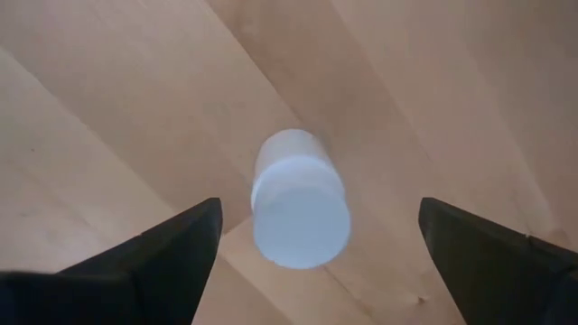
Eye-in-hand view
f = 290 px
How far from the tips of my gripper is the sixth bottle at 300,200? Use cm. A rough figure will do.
2
